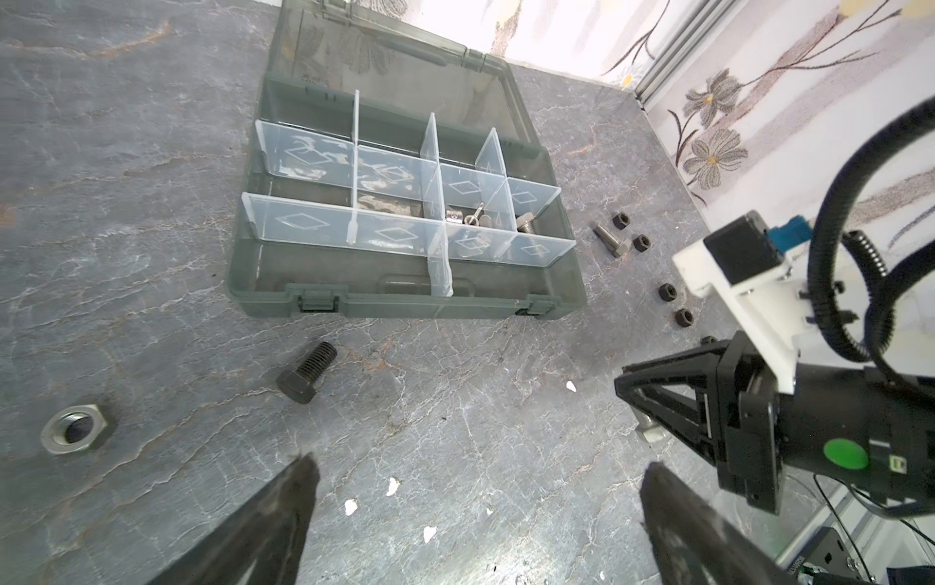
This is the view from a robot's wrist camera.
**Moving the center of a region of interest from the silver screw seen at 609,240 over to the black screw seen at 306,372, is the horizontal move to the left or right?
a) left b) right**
a

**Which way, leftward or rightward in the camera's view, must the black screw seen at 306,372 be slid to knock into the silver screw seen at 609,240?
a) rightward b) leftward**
a

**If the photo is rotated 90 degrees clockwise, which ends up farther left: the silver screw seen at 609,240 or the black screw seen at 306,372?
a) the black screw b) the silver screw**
a

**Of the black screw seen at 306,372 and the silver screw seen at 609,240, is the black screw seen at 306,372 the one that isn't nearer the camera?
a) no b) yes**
a

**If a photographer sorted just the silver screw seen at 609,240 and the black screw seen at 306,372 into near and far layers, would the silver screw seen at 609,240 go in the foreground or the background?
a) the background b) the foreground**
a

